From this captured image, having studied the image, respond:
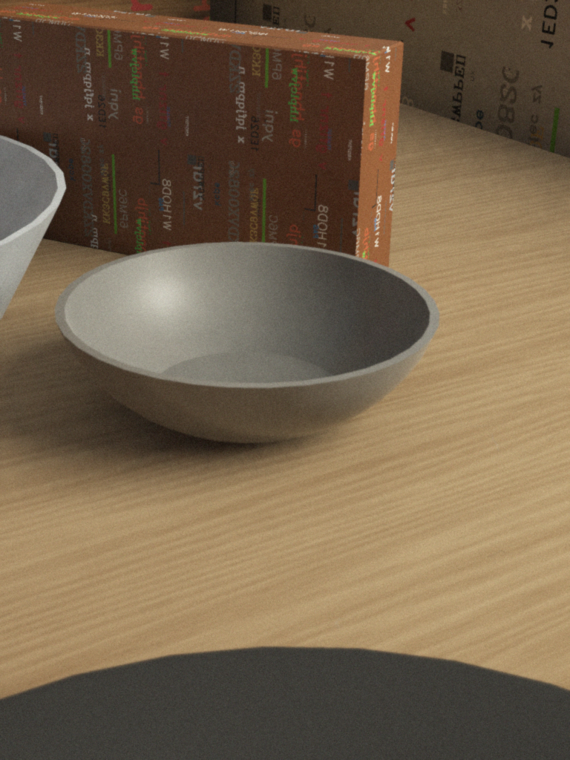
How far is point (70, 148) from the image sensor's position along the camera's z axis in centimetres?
51.1

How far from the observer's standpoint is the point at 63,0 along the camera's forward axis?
0.91 meters

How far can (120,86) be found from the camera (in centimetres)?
48.9

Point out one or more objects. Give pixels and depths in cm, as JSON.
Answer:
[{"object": "box", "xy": [204, 129], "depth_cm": 48.0}]

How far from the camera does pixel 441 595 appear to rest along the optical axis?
302 millimetres

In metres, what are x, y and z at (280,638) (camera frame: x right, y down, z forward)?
(-0.001, 0.061, 0.285)

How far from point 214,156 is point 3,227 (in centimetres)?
9.2

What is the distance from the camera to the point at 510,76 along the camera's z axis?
2.333 feet

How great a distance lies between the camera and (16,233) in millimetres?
403

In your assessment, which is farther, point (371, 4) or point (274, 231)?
point (371, 4)

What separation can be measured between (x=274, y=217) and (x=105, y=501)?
180mm

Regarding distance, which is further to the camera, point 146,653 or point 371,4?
point 371,4

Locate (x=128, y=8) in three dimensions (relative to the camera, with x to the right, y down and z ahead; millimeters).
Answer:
(-122, -289, 941)

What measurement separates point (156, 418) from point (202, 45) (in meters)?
0.18

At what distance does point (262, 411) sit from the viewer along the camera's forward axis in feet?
1.10

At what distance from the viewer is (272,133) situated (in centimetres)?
46.8

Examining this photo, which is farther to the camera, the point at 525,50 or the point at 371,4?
the point at 371,4

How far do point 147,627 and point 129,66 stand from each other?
27.1 centimetres
